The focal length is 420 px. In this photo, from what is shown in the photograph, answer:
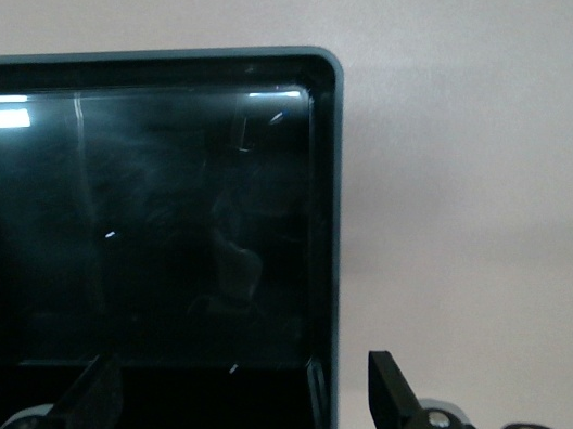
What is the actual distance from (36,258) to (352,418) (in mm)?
291

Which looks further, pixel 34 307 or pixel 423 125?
pixel 34 307

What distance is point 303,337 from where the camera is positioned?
339mm

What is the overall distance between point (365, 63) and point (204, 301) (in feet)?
0.704

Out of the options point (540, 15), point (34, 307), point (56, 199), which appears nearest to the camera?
point (540, 15)

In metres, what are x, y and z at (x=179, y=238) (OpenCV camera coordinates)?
(-0.082, 0.019, 0.320)

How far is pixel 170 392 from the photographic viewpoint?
320mm

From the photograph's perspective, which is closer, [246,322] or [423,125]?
[423,125]

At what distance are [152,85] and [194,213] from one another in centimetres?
9.7

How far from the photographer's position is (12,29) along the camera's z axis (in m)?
0.283

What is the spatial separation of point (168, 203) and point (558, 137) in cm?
28.2

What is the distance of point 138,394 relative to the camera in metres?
0.318

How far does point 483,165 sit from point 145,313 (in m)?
0.281

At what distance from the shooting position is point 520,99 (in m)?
0.289

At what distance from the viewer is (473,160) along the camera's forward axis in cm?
30.0

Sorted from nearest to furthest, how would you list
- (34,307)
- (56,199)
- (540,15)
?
(540,15) < (56,199) < (34,307)

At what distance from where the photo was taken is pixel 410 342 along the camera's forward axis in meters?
0.338

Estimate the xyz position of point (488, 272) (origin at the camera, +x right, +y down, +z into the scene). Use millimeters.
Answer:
(152, 44, 321)

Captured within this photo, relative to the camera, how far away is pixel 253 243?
1.049ft

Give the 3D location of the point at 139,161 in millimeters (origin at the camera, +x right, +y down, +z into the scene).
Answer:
(-109, -39, 306)

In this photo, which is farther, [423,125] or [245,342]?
[245,342]

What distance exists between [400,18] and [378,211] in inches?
5.23

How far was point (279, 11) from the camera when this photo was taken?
0.914 ft
